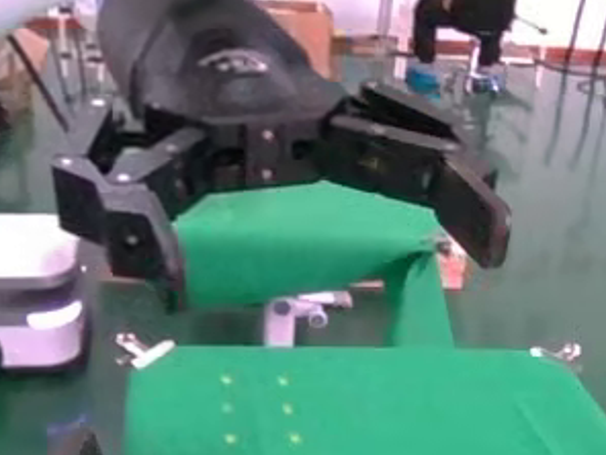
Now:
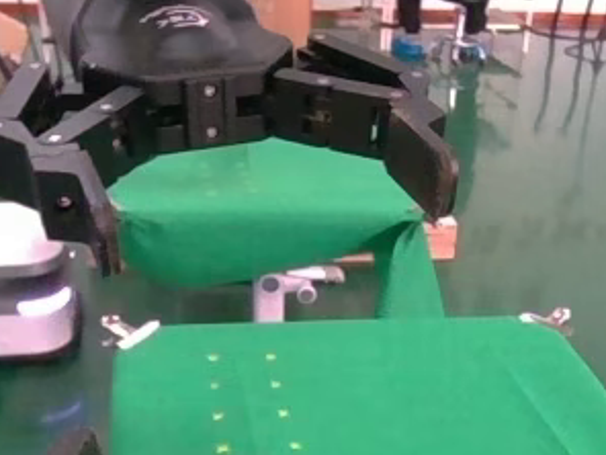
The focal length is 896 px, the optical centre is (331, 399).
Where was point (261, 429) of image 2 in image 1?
[273, 453]
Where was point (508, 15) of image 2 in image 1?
[522, 49]
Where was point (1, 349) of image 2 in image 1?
[9, 359]
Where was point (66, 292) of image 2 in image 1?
[76, 305]
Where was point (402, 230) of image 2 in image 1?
[414, 259]
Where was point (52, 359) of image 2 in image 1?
[59, 372]
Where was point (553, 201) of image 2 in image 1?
[561, 235]
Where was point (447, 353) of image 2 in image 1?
[457, 383]
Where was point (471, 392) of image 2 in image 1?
[480, 423]
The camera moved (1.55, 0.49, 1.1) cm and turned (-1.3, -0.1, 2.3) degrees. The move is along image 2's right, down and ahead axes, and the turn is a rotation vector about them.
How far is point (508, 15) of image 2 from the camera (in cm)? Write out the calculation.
Match in image 1: (522, 49)
Lens distortion: small
With the camera's turn undone = (522, 49) rotated by (1.3, 0.1, -2.3) degrees = (511, 18)
Disparity in x = 511 - 508 = 3 px, too small to triangulate
Depth by eye: about 527.9 cm
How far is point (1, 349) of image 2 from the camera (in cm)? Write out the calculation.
Match in image 1: (9, 359)
Lens distortion: small
With the camera's turn undone = (9, 359) rotated by (1.3, 0.1, -2.3) degrees = (9, 352)
Disparity in x = 9 - 1 = 8 px, too small to triangulate
Depth by eye: about 215.0 cm
